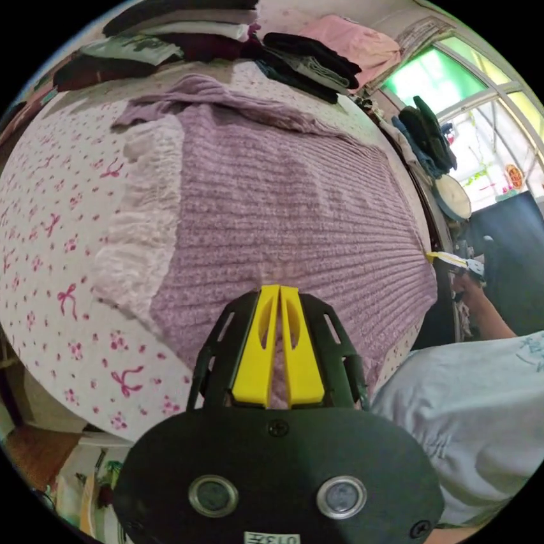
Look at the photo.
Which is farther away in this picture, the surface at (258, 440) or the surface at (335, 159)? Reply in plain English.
That would be the surface at (335, 159).

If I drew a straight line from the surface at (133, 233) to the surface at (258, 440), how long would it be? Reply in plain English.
About 193 millimeters apart.

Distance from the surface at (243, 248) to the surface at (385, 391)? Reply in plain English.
About 324 millimeters.

